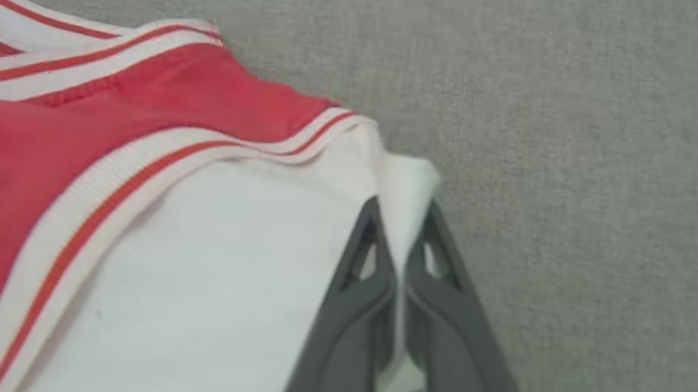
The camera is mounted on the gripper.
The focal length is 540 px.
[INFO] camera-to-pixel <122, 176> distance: 17 cm
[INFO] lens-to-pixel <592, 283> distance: 17 cm
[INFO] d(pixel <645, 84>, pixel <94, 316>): 22 cm
